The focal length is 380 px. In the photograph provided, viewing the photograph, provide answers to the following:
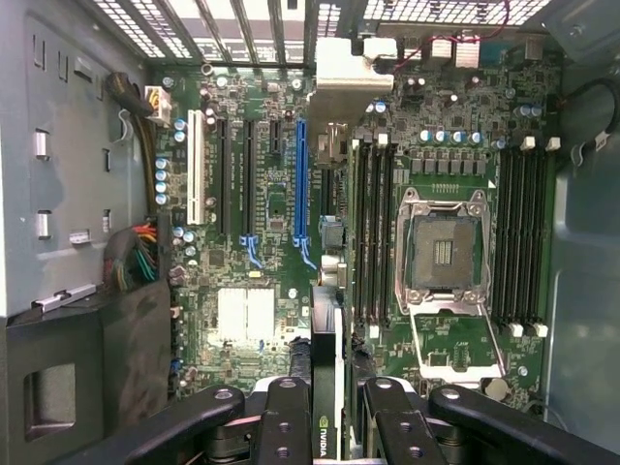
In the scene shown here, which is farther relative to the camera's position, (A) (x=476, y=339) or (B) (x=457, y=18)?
(A) (x=476, y=339)

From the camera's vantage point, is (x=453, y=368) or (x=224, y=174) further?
(x=224, y=174)

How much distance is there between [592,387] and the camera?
0.869ft

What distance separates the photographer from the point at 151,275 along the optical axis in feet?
0.919

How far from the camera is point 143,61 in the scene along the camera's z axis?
0.284m

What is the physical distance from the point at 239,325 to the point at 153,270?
7.9 cm

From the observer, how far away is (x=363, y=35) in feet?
0.889

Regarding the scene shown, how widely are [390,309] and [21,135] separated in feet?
0.861

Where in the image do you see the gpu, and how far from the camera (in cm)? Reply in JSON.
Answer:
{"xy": [325, 387], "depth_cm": 12.9}

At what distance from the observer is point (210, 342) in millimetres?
309

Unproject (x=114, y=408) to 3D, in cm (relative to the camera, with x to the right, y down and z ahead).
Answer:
(-10.6, 9.3, 20.5)

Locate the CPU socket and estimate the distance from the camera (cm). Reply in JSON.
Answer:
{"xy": [441, 251], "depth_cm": 30.7}

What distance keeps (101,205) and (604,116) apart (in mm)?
340

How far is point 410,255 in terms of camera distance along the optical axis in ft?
1.009

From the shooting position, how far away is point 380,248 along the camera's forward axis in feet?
1.004

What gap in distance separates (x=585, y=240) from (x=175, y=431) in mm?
306

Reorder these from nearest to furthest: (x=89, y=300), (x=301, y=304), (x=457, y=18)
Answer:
1. (x=89, y=300)
2. (x=457, y=18)
3. (x=301, y=304)

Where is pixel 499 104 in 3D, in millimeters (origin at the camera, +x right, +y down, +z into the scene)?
(152, -106, 301)

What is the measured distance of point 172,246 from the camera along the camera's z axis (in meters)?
0.297
